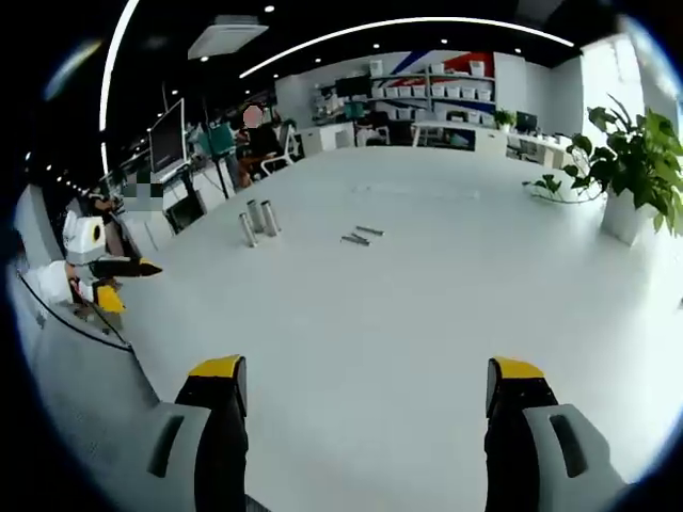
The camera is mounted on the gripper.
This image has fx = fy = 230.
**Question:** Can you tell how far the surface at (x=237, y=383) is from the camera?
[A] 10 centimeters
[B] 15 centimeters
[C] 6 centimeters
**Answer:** [C] 6 centimeters

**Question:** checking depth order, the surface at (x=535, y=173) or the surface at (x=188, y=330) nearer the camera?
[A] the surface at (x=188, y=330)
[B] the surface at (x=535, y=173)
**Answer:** [A] the surface at (x=188, y=330)

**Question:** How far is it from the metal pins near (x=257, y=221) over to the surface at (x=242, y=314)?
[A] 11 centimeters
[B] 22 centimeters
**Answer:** [B] 22 centimeters

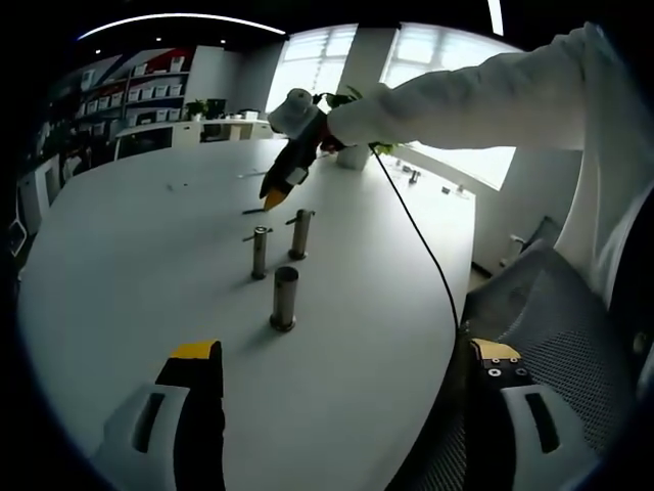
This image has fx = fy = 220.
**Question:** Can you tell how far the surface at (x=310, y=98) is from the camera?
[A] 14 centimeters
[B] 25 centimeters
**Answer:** [B] 25 centimeters

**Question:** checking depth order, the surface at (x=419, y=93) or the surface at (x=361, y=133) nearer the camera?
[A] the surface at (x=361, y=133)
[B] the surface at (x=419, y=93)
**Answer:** [B] the surface at (x=419, y=93)

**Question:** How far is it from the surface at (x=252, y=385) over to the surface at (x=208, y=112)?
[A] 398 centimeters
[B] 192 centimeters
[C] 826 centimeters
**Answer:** [A] 398 centimeters

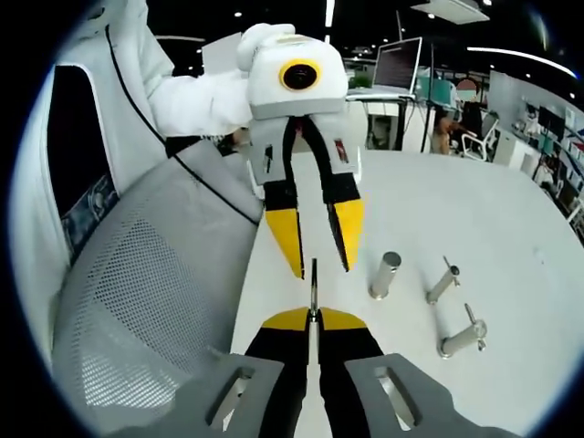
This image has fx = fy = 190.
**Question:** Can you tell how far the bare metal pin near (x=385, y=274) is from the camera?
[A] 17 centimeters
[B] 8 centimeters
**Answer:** [A] 17 centimeters

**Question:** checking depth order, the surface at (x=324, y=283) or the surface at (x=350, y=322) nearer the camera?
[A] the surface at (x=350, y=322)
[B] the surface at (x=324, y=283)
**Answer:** [A] the surface at (x=350, y=322)

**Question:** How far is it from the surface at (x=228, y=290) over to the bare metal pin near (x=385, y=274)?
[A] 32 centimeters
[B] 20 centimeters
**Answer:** [B] 20 centimeters

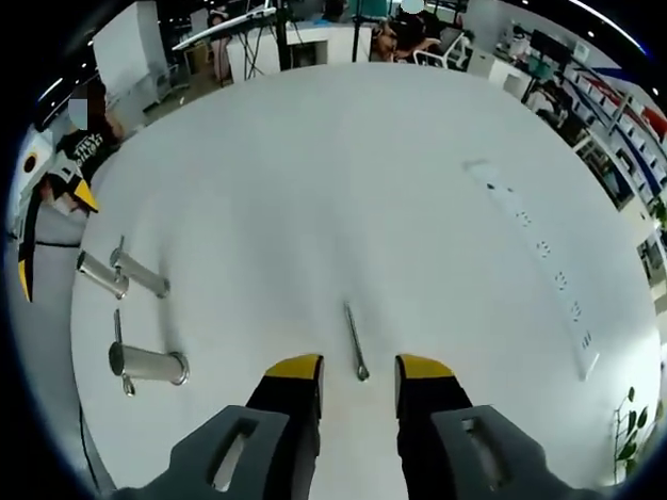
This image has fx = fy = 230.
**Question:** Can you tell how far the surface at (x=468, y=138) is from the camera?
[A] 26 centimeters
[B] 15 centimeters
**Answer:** [A] 26 centimeters

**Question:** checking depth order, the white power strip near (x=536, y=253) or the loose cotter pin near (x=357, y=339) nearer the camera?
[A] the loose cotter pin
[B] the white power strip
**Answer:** [A] the loose cotter pin

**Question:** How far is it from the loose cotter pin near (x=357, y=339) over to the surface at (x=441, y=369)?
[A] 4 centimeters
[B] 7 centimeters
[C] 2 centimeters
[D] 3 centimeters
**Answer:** [B] 7 centimeters

